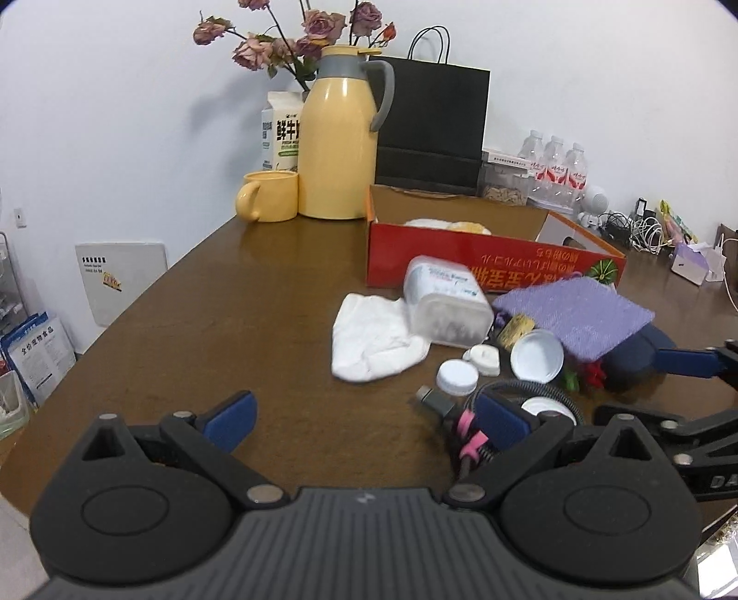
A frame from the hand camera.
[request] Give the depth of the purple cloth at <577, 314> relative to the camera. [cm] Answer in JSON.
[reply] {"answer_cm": 24.3}
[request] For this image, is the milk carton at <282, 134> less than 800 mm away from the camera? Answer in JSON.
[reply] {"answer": true}
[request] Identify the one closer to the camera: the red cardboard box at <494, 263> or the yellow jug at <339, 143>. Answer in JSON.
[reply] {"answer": "red cardboard box"}
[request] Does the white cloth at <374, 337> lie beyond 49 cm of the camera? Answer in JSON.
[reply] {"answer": false}
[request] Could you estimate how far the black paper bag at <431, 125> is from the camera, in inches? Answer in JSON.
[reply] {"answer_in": 24.5}
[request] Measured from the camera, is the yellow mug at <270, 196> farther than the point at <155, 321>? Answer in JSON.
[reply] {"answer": true}
